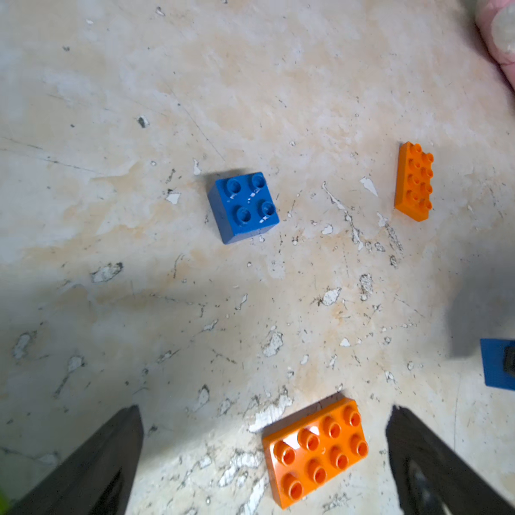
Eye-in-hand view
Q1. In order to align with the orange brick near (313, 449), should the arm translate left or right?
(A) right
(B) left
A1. (A)

